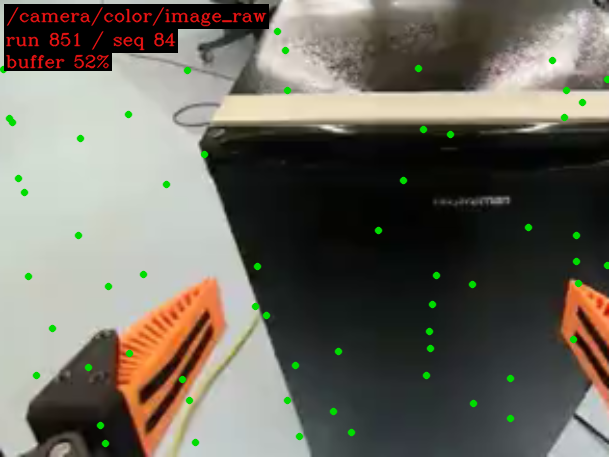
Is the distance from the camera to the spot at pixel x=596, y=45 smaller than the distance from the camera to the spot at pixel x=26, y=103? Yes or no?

yes

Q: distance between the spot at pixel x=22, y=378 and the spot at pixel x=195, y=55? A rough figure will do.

2.0 meters

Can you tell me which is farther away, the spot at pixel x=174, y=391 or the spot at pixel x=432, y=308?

the spot at pixel x=432, y=308

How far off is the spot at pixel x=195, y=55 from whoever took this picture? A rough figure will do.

2.7 meters

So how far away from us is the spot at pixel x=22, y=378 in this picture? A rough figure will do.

1.2 meters

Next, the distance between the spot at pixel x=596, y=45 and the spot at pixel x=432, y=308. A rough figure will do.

0.4 meters

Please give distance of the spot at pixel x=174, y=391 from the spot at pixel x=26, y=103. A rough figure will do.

2.7 meters

